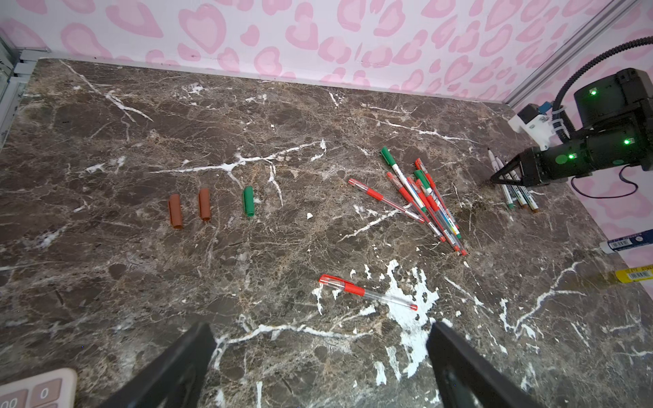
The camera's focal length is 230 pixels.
the lone red pen horizontal side vs hand - Right.
the green cap left or right of hand - Left.
